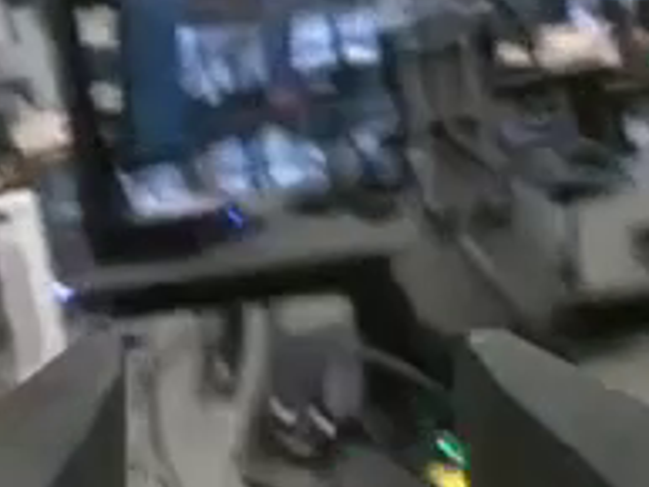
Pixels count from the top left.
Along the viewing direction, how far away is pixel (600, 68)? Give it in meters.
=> 3.686 m
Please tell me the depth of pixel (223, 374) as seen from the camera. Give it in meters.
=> 2.247 m
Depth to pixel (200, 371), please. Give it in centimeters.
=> 227.0 cm
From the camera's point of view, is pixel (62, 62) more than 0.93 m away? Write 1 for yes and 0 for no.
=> 1
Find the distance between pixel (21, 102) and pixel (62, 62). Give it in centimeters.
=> 421.3 cm
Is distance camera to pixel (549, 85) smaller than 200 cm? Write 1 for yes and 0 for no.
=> 0
